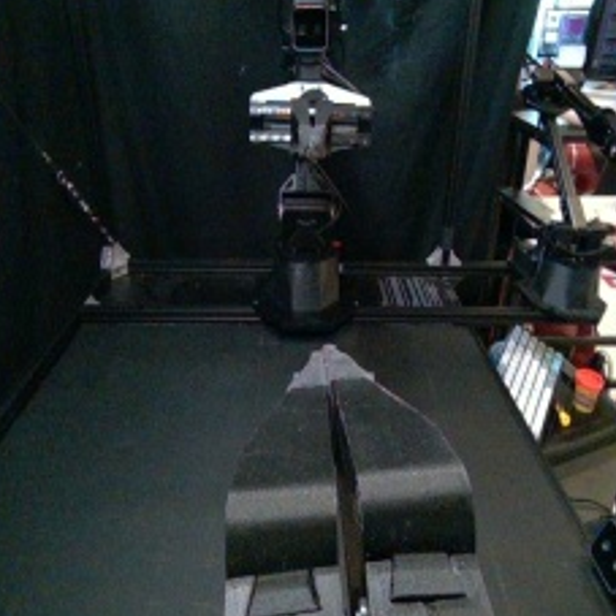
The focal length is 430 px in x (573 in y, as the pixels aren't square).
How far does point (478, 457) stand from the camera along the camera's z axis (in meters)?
0.550

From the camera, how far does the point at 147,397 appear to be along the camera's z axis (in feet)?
2.048

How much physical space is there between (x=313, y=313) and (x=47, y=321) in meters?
0.454

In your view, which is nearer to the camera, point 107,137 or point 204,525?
point 204,525

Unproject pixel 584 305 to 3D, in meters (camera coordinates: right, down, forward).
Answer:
(0.506, -0.004, 0.763)

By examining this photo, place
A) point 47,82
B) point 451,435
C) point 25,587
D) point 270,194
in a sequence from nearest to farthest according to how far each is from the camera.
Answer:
1. point 25,587
2. point 451,435
3. point 47,82
4. point 270,194

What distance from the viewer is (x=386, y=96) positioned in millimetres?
876

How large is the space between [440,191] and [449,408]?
1.491 feet

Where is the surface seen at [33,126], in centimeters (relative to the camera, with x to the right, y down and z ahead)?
(-44.5, -22.2, 68.9)

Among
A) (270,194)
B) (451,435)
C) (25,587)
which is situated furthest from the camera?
(270,194)

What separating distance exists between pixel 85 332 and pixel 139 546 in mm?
399

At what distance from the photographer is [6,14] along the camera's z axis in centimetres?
62.5

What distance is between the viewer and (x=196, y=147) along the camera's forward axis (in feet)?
3.000

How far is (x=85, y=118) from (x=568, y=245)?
36.55 inches

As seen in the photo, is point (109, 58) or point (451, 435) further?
point (109, 58)

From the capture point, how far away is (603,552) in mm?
421

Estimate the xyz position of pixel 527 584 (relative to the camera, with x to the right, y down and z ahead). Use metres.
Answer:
(0.224, 0.211, 0.425)

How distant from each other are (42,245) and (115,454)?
13.28 inches

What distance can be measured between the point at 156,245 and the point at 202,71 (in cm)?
30.9

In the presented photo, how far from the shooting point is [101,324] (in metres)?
0.767

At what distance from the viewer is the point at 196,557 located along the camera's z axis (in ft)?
1.446

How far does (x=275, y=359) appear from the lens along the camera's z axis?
2.274ft

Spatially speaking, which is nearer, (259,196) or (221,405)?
(221,405)
